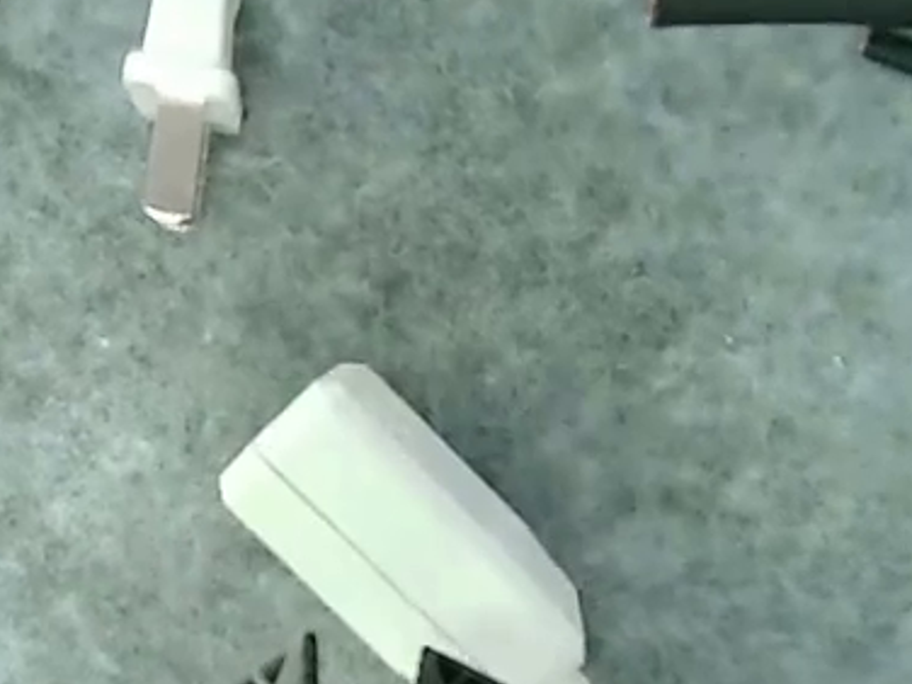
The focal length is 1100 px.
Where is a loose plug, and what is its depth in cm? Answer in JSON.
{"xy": [180, 71], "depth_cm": 12.1}
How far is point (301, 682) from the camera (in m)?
0.108
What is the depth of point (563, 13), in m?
0.136
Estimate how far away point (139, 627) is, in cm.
14.2
